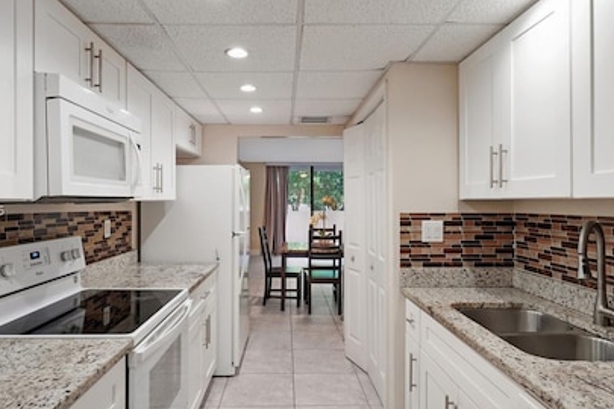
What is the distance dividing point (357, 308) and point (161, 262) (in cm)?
162

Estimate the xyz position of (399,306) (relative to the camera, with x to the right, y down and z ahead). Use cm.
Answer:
(52, 59, 235)

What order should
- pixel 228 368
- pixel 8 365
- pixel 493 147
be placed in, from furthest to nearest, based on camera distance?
pixel 228 368 → pixel 493 147 → pixel 8 365

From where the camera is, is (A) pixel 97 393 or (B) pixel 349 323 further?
(B) pixel 349 323

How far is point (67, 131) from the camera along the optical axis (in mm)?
1428

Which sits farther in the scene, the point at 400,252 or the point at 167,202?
the point at 167,202

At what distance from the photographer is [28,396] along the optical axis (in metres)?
0.96

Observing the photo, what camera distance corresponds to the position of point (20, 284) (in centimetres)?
165

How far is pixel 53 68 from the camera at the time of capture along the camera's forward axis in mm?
1508

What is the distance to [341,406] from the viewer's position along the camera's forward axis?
2.73 metres

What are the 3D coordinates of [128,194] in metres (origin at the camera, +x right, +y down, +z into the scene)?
(-0.86, -0.05, 1.94)

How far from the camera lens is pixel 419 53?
2192 millimetres

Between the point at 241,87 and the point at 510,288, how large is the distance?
6.76 ft

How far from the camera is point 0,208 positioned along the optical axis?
5.46 ft

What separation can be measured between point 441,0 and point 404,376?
1.91m

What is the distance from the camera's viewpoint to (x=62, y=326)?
1.55 meters

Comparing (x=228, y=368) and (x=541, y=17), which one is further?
(x=228, y=368)

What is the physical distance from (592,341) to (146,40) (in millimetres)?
2282

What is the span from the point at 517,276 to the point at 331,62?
158 centimetres

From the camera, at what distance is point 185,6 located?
165 cm

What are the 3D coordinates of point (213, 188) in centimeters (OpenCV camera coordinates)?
(-75, -12, 323)

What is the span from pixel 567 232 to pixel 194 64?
2093mm

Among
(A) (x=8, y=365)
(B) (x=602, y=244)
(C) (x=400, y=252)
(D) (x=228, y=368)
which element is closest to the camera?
(A) (x=8, y=365)
